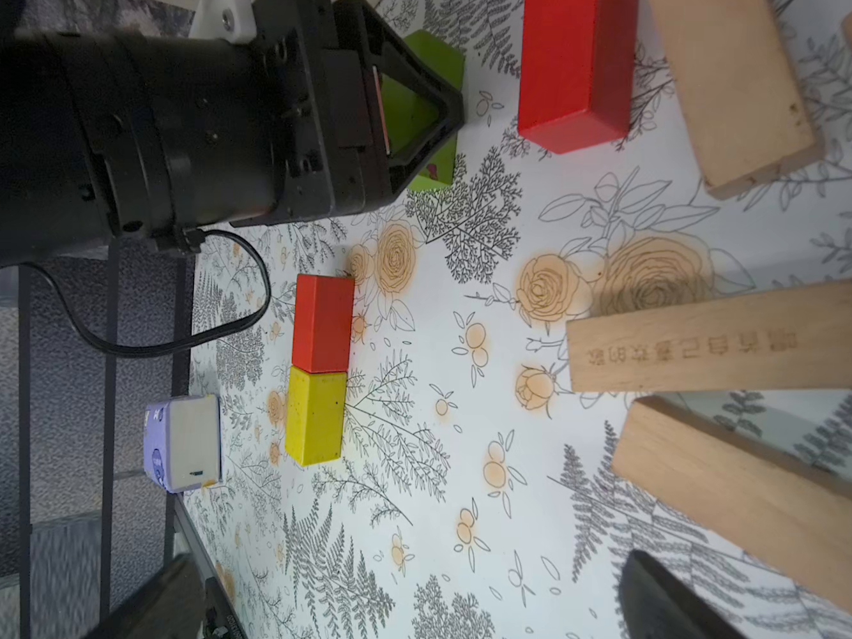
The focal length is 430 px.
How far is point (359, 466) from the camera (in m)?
0.288
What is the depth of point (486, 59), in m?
0.205
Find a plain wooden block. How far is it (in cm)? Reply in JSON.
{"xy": [754, 140], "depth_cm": 11.5}
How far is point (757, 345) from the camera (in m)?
0.115
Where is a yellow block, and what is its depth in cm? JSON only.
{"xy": [316, 389], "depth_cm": 28.7}
